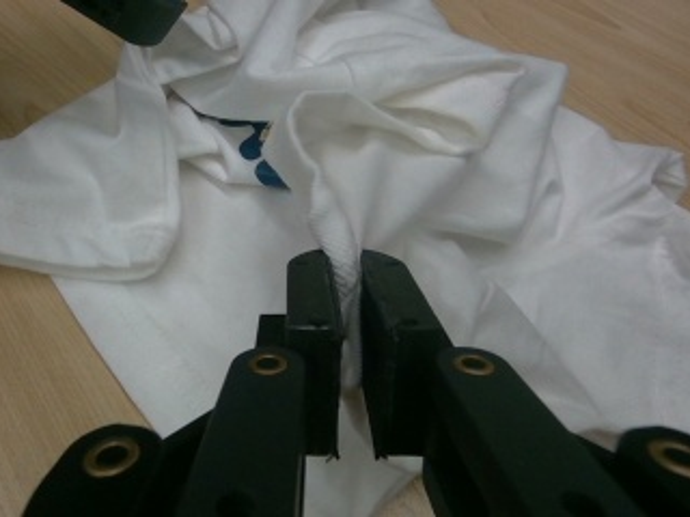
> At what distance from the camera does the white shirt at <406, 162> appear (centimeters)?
14.1
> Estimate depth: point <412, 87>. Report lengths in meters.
0.145
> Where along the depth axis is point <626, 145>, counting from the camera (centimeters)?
21.1
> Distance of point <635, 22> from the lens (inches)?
10.9
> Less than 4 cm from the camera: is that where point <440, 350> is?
no
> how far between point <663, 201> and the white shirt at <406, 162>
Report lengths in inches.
4.6
